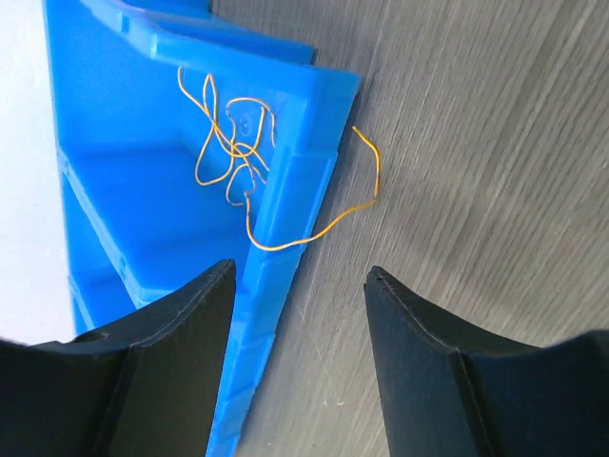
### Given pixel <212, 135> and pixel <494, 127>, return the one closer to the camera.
pixel <494, 127>

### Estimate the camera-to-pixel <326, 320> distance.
10.7 in

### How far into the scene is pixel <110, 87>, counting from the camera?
12.6 in

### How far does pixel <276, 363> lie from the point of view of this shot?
13.2 in

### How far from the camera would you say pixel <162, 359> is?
3.0 in

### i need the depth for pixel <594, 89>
5.4 in

